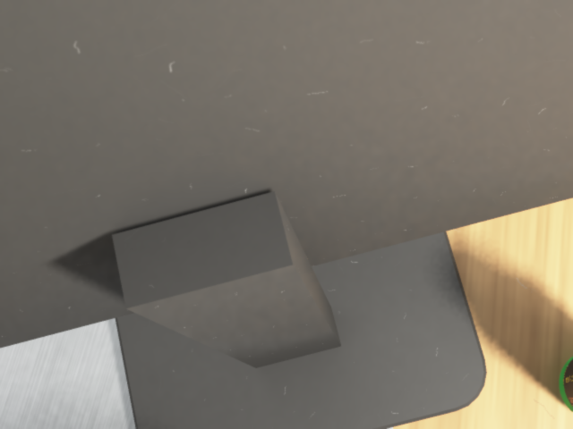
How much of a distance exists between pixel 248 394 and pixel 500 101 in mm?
325

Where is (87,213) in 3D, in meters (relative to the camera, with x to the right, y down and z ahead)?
(-0.060, 0.000, 0.255)

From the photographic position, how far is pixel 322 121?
229 mm

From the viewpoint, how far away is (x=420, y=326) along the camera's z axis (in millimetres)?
525

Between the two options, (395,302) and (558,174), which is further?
(395,302)

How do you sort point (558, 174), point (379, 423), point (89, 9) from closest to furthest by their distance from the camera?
point (89, 9) < point (558, 174) < point (379, 423)

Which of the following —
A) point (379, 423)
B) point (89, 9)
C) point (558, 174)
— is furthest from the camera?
point (379, 423)

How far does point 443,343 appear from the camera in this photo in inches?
20.49

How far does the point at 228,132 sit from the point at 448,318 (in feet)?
1.098

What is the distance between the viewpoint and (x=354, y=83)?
0.690ft

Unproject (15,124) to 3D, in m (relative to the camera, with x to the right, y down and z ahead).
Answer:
(-0.060, -0.020, 0.187)

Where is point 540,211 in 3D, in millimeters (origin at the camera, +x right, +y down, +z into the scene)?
(163, -2, 545)

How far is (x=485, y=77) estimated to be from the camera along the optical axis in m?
0.227

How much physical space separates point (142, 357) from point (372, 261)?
0.158m

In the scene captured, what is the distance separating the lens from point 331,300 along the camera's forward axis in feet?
1.755

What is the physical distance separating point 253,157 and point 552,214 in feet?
1.147

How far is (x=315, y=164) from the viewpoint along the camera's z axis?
26.3cm

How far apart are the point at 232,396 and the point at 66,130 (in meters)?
0.357

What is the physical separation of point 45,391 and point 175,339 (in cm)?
9.4

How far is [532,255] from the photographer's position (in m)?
0.539

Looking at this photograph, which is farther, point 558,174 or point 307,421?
point 307,421

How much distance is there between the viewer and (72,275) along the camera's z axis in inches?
12.58
